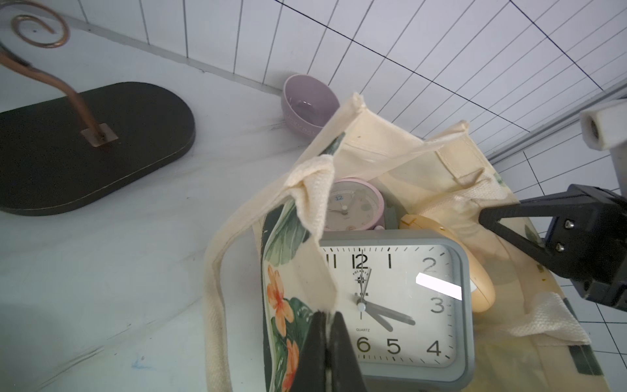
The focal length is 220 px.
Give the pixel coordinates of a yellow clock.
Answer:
(475, 281)

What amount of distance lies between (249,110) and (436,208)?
0.345 metres

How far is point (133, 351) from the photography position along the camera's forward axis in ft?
0.738

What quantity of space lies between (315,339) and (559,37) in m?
0.667

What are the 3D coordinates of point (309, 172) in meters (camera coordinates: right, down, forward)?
(-0.007, -0.011, 0.106)

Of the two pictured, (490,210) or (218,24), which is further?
(218,24)

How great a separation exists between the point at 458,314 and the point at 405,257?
0.163 ft

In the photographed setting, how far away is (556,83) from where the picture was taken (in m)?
0.519

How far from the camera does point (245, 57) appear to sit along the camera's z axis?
41.5 centimetres

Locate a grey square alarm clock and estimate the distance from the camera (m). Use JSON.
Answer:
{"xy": [393, 305], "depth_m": 0.156}

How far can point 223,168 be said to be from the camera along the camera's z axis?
13.34 inches

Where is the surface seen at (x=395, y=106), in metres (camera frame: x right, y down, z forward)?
(0.177, -0.211, 0.550)

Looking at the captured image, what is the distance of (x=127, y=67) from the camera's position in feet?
1.080

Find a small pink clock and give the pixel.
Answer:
(352,207)

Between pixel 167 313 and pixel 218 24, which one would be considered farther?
pixel 218 24

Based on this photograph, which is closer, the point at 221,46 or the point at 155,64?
the point at 155,64

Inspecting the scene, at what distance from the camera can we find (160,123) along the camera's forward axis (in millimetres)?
304

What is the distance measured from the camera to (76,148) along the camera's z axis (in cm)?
25.1

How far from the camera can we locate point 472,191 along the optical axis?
20.6 centimetres

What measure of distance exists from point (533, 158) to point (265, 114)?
823mm
